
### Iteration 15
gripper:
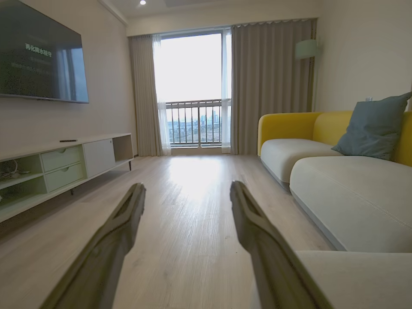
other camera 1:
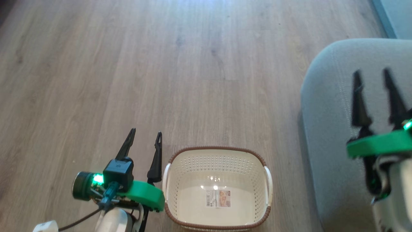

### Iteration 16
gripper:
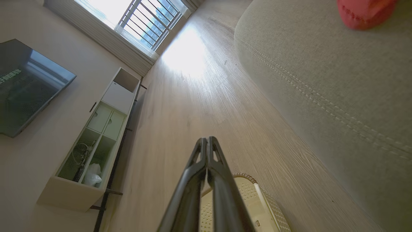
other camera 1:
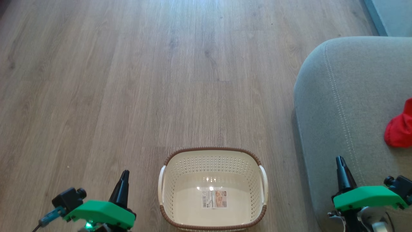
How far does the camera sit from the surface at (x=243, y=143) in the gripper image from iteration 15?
The surface at (x=243, y=143) in the gripper image from iteration 15 is at a depth of 3.71 m.
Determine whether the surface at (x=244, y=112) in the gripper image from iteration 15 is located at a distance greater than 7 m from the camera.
No
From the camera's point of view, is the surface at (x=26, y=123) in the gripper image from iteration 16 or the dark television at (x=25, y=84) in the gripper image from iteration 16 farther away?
As for the dark television at (x=25, y=84) in the gripper image from iteration 16 and the surface at (x=26, y=123) in the gripper image from iteration 16, the farther away is the dark television at (x=25, y=84) in the gripper image from iteration 16.
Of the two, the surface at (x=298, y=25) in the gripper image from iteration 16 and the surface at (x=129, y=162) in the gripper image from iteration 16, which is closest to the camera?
In the comparison between the surface at (x=298, y=25) in the gripper image from iteration 16 and the surface at (x=129, y=162) in the gripper image from iteration 16, the closer to the camera is the surface at (x=298, y=25) in the gripper image from iteration 16.
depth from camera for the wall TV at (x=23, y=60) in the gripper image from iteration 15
Along the camera's viewing axis, the wall TV at (x=23, y=60) in the gripper image from iteration 15 is 1.45 m out.
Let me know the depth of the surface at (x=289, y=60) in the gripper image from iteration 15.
The distance from the camera to the surface at (x=289, y=60) in the gripper image from iteration 15 comes out to 3.48 m.
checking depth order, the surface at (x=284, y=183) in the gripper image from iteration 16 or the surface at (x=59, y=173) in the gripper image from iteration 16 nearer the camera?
Between the surface at (x=284, y=183) in the gripper image from iteration 16 and the surface at (x=59, y=173) in the gripper image from iteration 16, the one more in the foreground is the surface at (x=284, y=183) in the gripper image from iteration 16.
